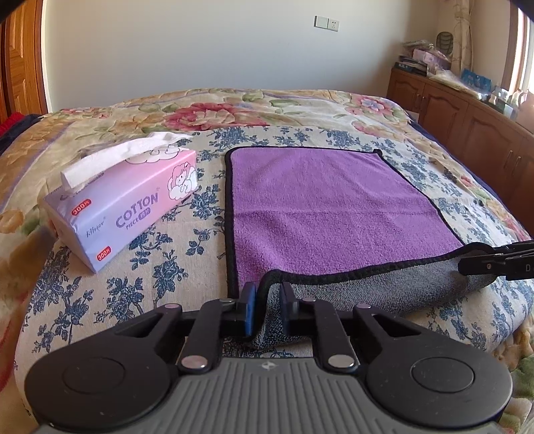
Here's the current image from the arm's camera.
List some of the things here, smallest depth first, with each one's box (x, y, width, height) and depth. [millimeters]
- pink cotton tissue box: [43, 145, 154, 127], 163 mm
- wooden door: [419, 84, 50, 71], 1102 mm
- white wall socket: [327, 19, 12, 12], 1182 mm
- wooden door: [387, 69, 37, 43], 1356 mm

